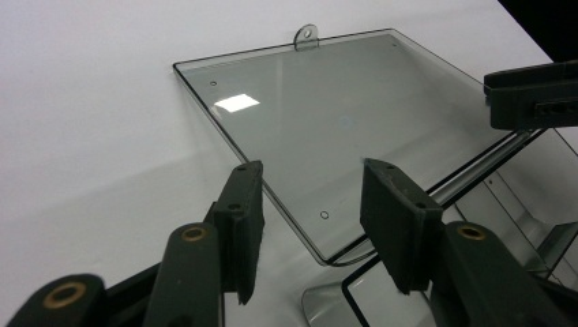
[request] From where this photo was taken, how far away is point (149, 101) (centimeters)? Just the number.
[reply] 14.2
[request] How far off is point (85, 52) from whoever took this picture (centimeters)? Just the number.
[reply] 14.1
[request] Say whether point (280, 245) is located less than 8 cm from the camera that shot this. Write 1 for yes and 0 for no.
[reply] 0
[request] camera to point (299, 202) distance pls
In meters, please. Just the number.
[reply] 0.146
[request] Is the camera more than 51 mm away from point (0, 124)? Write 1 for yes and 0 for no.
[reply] 1
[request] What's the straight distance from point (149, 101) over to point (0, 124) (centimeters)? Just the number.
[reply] 5.5
